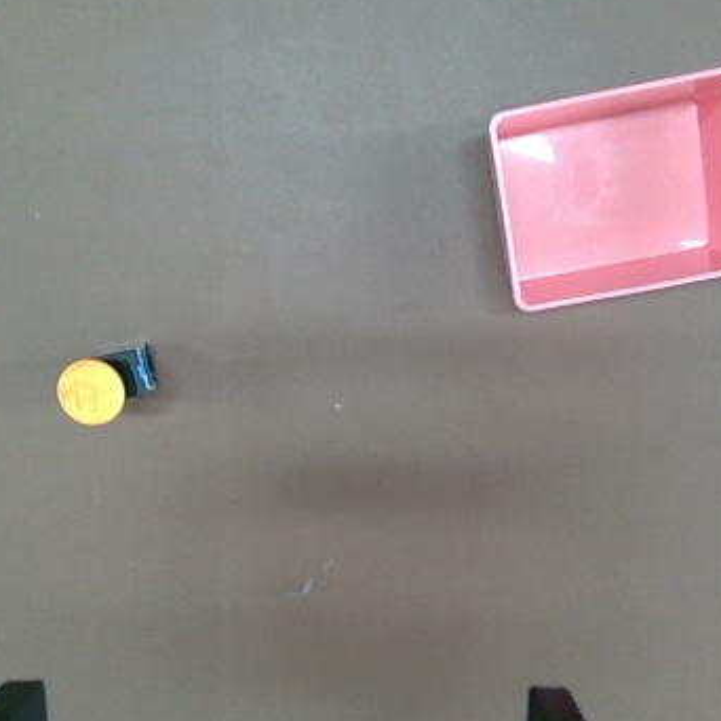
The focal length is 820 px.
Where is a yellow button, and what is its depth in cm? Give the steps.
Position in the image: (93, 395)
Opposite edges: (57, 392), (123, 392)
Span in pixels = 123 - 57 = 66 px
Real span ~ 3.8 cm
Depth = focal length * real span / span in pixels = 820 * 3.8 / 66 = 47.2 cm
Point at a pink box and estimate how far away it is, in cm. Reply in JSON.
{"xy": [631, 186], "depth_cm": 50.6}
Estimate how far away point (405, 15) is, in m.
0.488
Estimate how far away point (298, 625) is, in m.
0.589
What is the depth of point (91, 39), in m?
0.498
